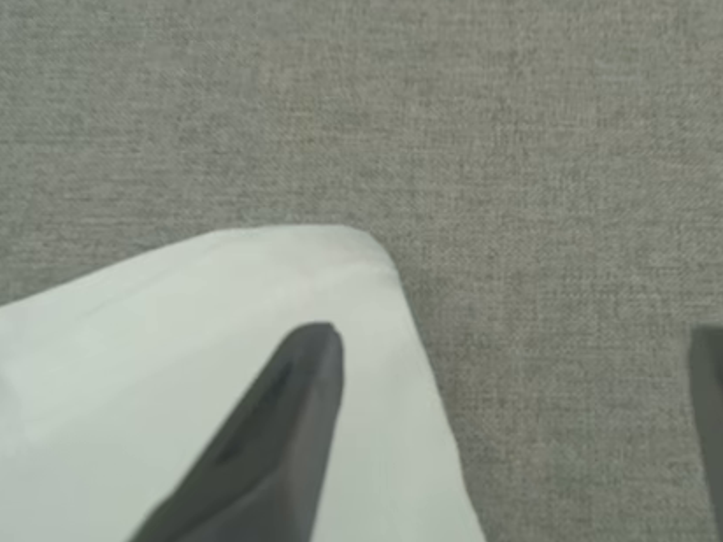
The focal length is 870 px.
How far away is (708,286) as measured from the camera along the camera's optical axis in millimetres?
157

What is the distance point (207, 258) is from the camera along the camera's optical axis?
16.2 cm

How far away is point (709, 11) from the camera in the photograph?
0.605 ft

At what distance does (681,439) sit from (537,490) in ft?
0.090

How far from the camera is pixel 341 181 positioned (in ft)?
0.573

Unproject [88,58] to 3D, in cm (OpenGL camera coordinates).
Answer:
(-5.8, 4.6, -19.6)

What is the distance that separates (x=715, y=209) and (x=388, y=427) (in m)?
0.077

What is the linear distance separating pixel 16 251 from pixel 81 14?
0.060 m

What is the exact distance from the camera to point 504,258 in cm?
16.4

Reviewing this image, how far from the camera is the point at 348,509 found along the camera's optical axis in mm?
146

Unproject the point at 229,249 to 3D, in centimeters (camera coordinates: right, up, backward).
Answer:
(-2.4, 0.4, -16.2)

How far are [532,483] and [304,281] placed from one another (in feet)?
0.177

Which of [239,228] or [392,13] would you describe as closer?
[239,228]

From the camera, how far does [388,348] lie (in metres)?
0.155

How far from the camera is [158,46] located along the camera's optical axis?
0.196 metres

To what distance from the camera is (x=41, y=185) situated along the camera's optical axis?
0.182 m

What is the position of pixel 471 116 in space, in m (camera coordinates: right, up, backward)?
(0.023, 0.032, -0.177)

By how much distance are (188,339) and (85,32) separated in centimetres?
8.3

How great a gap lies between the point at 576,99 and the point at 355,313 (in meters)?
0.067
